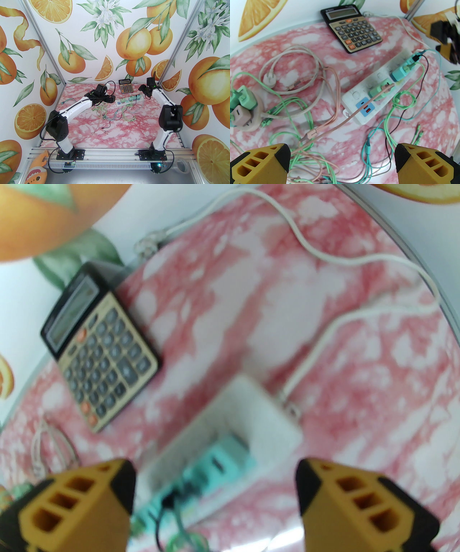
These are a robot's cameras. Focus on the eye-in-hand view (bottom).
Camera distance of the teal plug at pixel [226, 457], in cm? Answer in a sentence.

The estimated depth of the teal plug at pixel [226, 457] from the camera is 15.0cm.

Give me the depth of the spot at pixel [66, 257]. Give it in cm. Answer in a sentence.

Measured from the camera, the spot at pixel [66, 257] is 24.2cm away.

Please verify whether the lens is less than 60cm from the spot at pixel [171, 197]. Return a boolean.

True

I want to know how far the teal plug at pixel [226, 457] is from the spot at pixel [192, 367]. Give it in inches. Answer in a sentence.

The direct distance between the teal plug at pixel [226, 457] and the spot at pixel [192, 367] works out to 4.6in.

